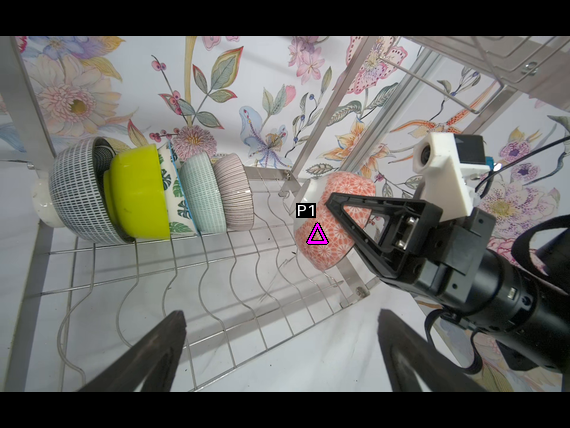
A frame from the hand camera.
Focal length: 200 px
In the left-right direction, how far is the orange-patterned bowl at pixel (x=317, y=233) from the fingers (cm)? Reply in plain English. It's 3.7cm right.
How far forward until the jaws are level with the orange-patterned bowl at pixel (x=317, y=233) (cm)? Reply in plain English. About 10.6cm, forward only.
